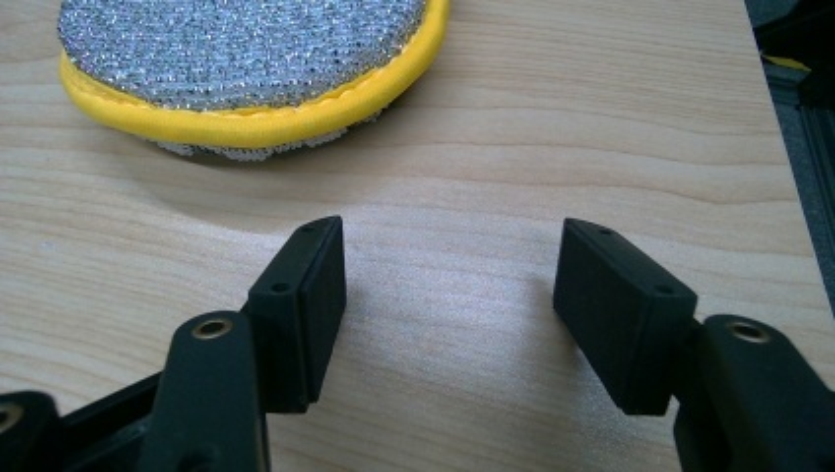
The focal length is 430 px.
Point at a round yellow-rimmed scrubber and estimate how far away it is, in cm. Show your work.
Position in the image: (241, 79)
Edge pixels: (62, 80), (414, 80)
Size in the image = 414 - 62 = 352 px
Real size ≈ 9.6 cm
Distance = focal length * real size / size in the image = 430 * 9.6 / 352 = 11.7 cm
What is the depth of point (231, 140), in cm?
10.9
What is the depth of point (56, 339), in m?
0.104
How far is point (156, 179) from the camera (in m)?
0.127
